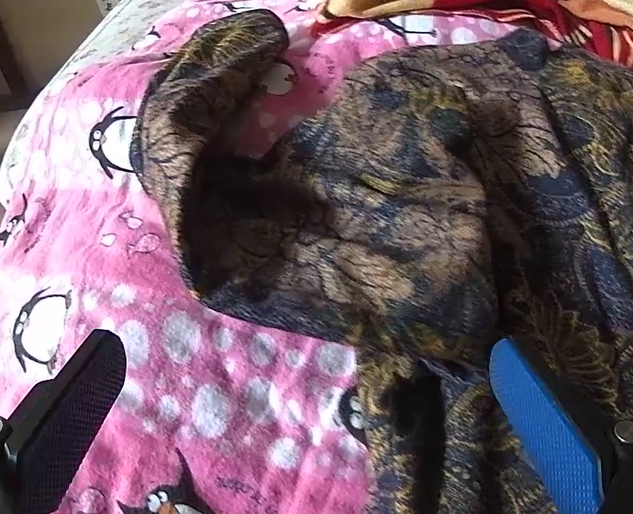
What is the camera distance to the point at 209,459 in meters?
0.17

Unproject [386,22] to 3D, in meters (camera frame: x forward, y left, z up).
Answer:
(0.287, -0.052, 0.171)

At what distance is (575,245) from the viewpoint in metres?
0.20

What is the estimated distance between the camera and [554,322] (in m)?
0.19

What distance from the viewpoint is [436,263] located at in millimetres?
165

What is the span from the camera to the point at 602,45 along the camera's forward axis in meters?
0.27

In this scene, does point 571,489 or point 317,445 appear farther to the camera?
point 317,445

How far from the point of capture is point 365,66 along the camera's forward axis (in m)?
0.23

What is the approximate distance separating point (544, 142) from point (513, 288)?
0.09 m

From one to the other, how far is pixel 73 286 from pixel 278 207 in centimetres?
11.9

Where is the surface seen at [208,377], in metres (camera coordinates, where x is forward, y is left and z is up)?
(0.192, 0.049, -0.056)

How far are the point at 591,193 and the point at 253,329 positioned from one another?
191 millimetres

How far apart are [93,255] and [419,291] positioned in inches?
6.86

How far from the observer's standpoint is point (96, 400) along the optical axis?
0.303 feet

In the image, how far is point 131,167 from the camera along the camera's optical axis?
0.850 feet

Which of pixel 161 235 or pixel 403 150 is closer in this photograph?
pixel 403 150

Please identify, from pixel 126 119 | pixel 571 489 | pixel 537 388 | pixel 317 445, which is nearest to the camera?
pixel 571 489

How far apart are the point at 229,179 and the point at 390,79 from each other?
0.335 ft

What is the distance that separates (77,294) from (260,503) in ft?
0.45

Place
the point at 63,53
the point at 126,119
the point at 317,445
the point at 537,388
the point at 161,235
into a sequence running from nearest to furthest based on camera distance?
1. the point at 537,388
2. the point at 317,445
3. the point at 161,235
4. the point at 126,119
5. the point at 63,53

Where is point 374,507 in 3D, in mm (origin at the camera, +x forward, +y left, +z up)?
(163, -24, -106)

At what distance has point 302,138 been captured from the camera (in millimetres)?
214

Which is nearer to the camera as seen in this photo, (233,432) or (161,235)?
(233,432)
